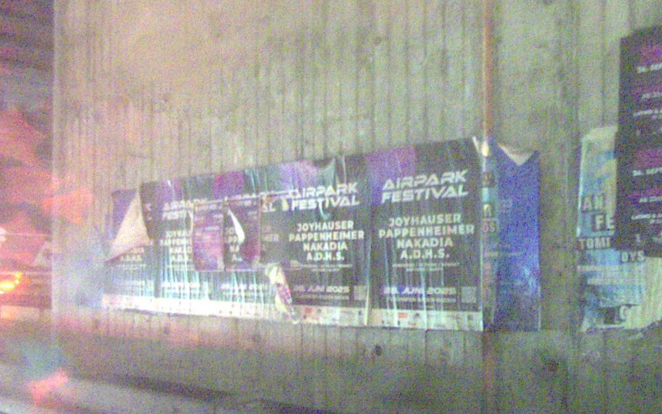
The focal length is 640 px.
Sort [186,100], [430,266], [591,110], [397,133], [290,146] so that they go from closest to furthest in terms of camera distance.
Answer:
[591,110], [430,266], [397,133], [290,146], [186,100]

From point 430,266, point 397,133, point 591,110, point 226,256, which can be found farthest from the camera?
point 226,256

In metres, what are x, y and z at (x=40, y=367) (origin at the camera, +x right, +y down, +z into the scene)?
(-4.01, 2.15, 8.52)

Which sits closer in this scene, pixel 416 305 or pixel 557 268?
pixel 557 268

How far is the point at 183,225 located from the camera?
4.00 meters

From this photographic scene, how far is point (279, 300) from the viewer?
3.39 meters

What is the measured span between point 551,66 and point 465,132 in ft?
1.40

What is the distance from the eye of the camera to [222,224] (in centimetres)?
376

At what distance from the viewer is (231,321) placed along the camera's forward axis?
3.67m

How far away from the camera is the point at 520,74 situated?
277cm

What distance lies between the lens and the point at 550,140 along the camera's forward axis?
2.69 metres

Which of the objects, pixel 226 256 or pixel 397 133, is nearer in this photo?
pixel 397 133

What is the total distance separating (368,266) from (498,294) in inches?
25.8

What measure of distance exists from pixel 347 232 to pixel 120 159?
2.03 metres

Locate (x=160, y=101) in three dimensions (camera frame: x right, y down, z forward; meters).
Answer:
(-1.12, -0.67, 4.21)

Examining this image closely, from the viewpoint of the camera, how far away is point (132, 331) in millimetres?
4278

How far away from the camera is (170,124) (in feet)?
13.6

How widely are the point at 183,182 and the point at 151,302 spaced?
0.80 m

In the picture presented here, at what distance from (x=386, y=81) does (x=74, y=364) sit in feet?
24.4

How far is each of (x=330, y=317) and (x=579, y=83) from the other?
1.55 m

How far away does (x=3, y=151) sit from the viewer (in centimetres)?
1925

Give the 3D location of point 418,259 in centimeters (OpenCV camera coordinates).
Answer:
(40, 24, 296)
